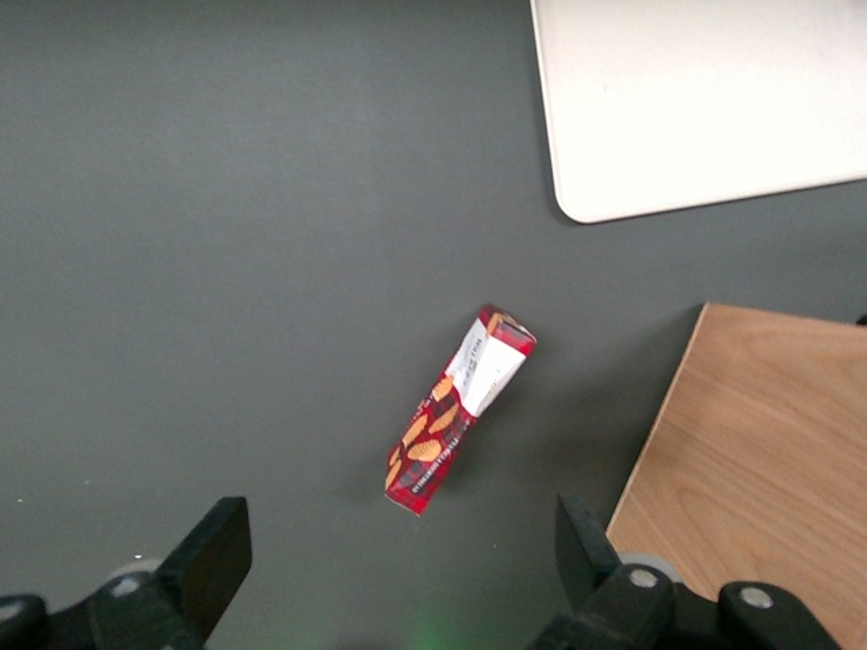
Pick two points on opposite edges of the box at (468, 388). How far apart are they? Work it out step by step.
True size ~ 21.4 cm
Edges: (394, 502), (514, 319)
Size in the image = sqrt((514 - 394)**2 + (502 - 319)**2) = 219 px
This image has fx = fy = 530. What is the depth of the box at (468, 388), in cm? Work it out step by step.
Distance from the camera = focal length * true size / size in the image = 530 * 21.4 / 219 = 51.8 cm
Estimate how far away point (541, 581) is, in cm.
64.3
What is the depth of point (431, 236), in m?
0.57
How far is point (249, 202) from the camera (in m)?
0.56
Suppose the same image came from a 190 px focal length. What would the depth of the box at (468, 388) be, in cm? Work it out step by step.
Distance from the camera = focal length * true size / size in the image = 190 * 21.4 / 219 = 18.6 cm
